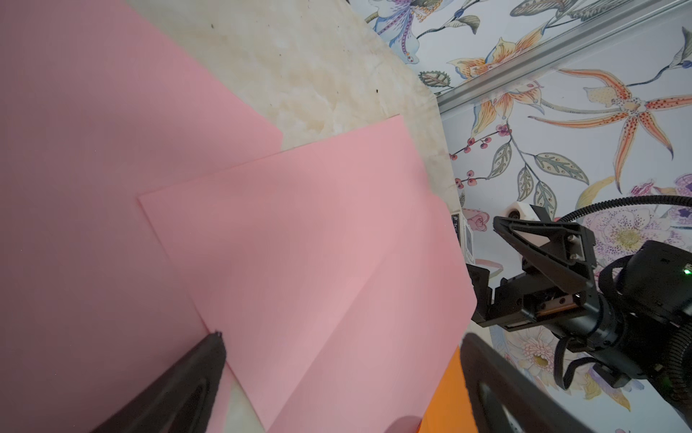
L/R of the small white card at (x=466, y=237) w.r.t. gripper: right
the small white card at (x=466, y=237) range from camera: 381 mm
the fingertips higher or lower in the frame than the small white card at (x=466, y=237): lower
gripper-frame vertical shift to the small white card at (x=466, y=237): 118 mm down
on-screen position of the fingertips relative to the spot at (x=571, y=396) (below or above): above
